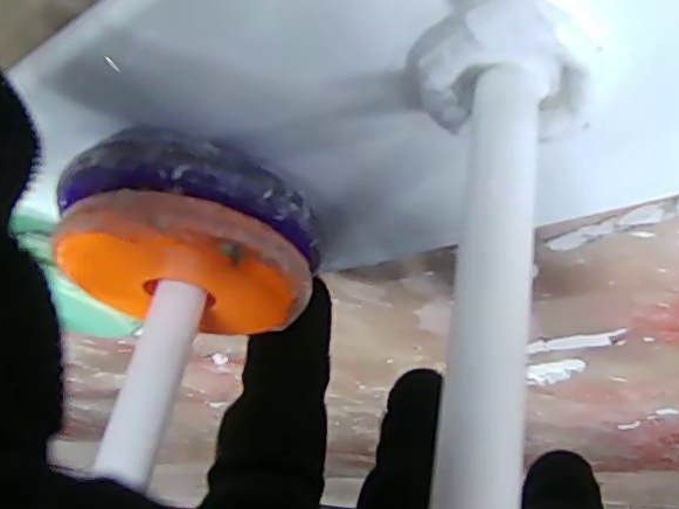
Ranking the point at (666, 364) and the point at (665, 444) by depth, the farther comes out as the point at (665, 444).
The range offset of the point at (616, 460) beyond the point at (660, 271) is 19.1 cm.
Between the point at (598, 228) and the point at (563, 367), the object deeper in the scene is the point at (563, 367).
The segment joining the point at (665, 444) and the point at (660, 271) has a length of 19.5 cm.
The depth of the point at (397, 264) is 18.5 cm.
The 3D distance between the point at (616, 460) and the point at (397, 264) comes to 25.1 cm.
